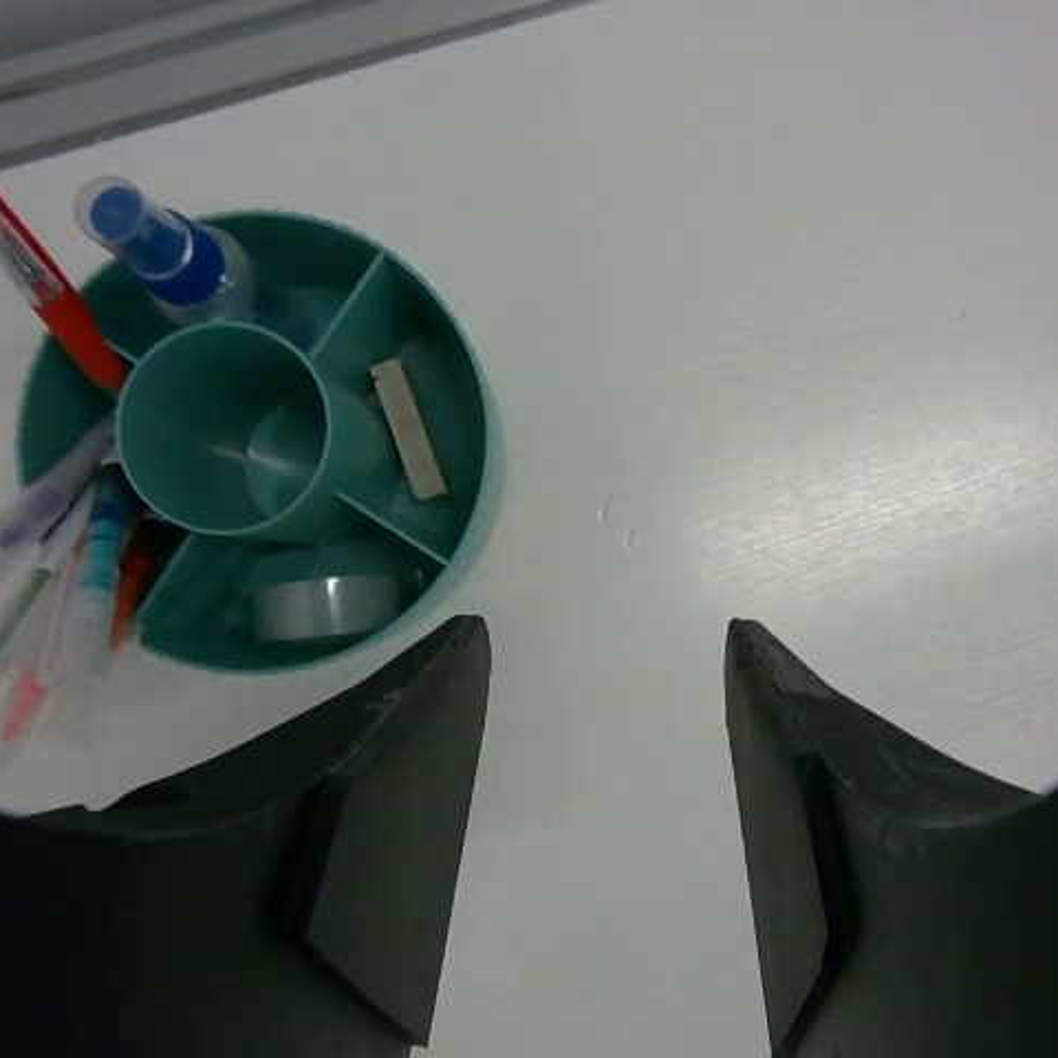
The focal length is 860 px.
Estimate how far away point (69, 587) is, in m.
0.238
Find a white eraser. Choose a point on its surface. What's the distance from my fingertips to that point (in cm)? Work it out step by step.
Where the fingertips would meet: at (602, 635), depth ≈ 14.9 cm
White eraser: at (408, 426), depth ≈ 31.6 cm
Forward = object depth - fingertip depth = 31.6 - 14.9 = 16.7 cm
Right of the fingertips ≈ -7.8 cm
Down from the fingertips ≈ -5.8 cm
Total distance = sqrt(forward^2 + right^2 + down^2) = sqrt(16.7^2 + (-7.8)^2 + (-5.8)^2) = 19.3 cm
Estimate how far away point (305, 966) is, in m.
0.071
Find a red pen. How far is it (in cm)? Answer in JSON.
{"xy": [29, 274], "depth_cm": 24.3}
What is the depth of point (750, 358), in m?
0.379
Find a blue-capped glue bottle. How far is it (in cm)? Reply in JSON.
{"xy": [153, 239], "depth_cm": 21.9}
